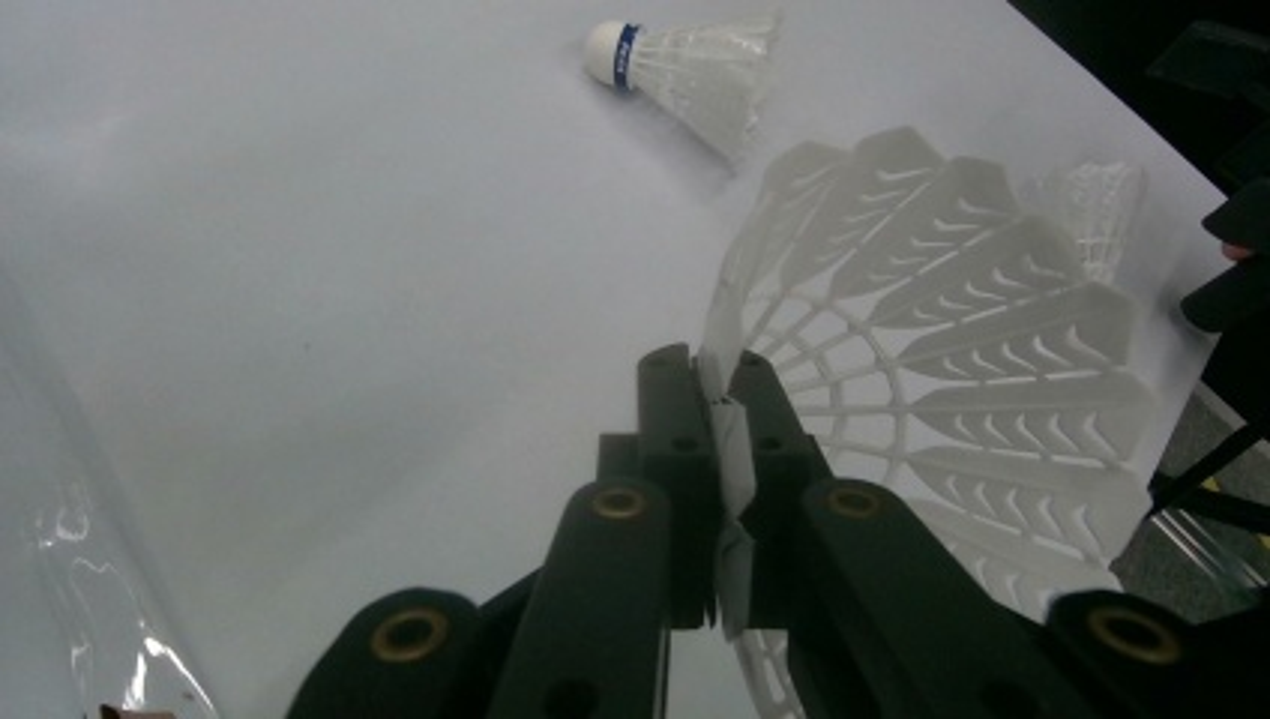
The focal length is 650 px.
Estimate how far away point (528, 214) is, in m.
0.247
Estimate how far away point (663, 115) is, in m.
0.291
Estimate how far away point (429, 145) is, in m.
0.247
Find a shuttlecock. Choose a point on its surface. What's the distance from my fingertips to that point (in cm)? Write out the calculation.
Where the fingertips would meet: at (691, 402), depth ~ 11.4 cm
Shuttlecock: at (699, 67), depth ~ 25.7 cm
Ahead = object depth - fingertip depth = 25.7 - 11.4 = 14.3 cm
Right of the fingertips ~ 1.5 cm
Down from the fingertips ~ -12.3 cm
Total distance = sqrt(ahead**2 + right**2 + down**2) = sqrt(14.3**2 + 1.5**2 + (-12.3)**2) = 18.9 cm
